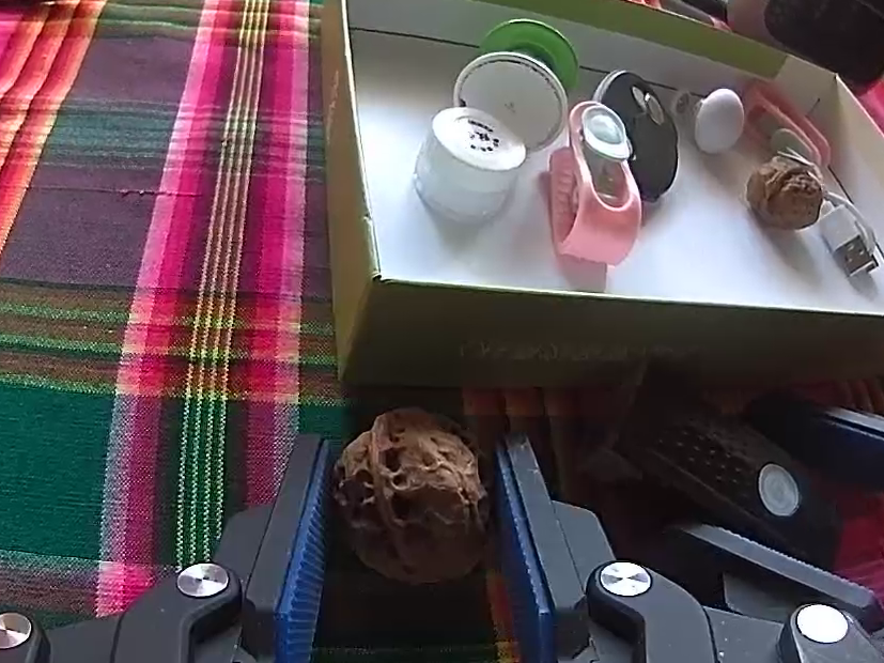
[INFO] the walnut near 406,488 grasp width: 0.024 metres
